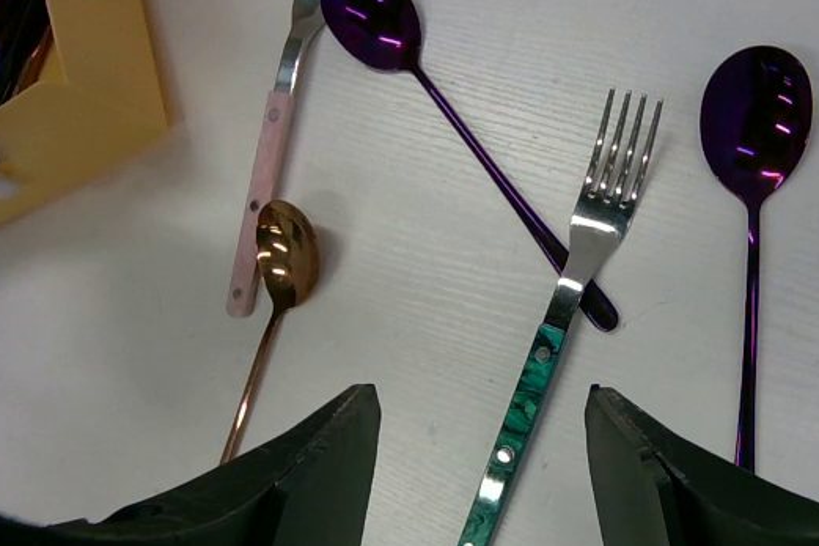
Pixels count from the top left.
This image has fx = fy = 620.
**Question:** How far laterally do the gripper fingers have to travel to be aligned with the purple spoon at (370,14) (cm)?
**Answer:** 5 cm left

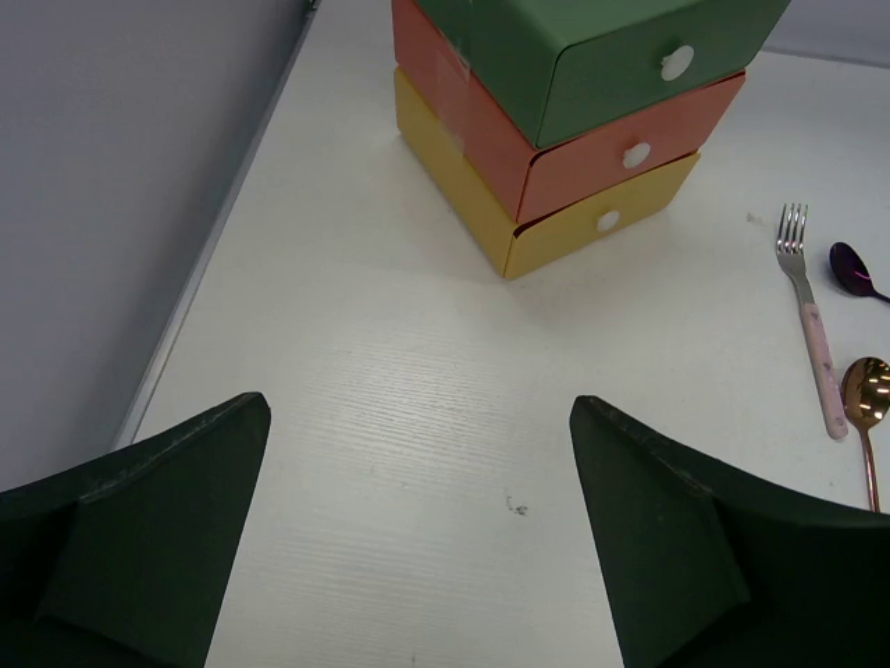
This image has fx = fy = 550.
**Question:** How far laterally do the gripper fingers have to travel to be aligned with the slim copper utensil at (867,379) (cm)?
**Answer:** 33 cm right

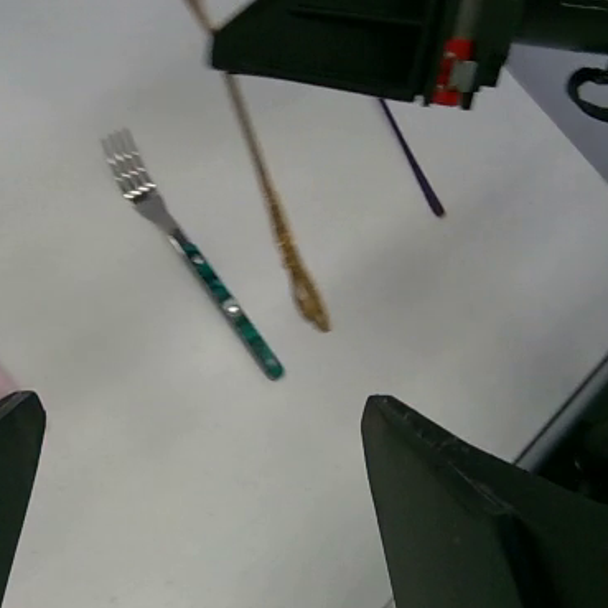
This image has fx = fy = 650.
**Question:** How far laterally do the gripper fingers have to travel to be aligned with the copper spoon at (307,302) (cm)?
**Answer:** 7 cm right

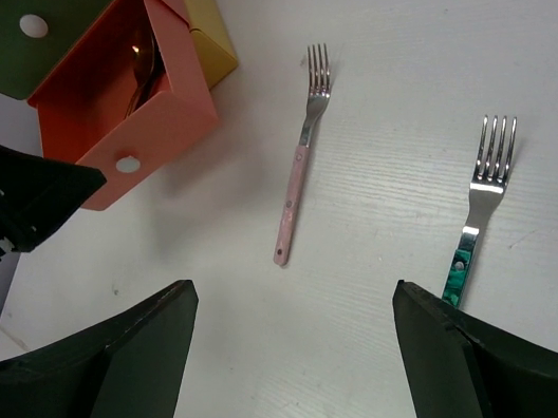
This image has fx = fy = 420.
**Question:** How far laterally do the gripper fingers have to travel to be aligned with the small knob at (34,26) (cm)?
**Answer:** 23 cm left

